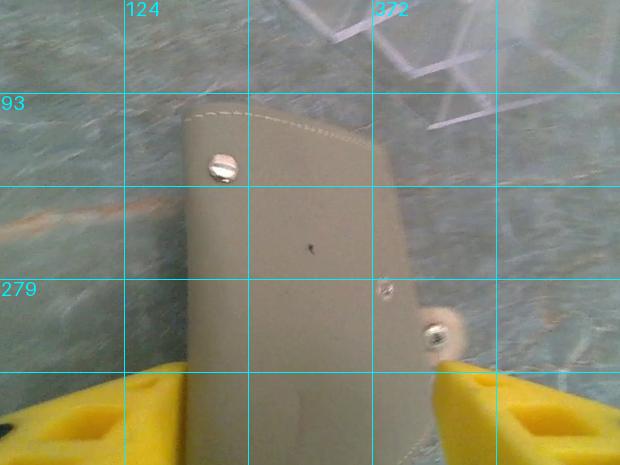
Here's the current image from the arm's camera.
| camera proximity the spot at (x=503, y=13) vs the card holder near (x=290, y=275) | the card holder near (x=290, y=275) |
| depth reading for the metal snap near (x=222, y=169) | 4.0 inches |
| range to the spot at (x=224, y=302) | 3.6 inches |
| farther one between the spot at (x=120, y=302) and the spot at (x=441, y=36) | the spot at (x=441, y=36) |
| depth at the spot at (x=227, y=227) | 3.8 inches |
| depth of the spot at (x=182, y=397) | 3.4 inches |
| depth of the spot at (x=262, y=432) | 3.5 inches |
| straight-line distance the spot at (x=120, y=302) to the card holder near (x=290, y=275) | 2.2 inches |
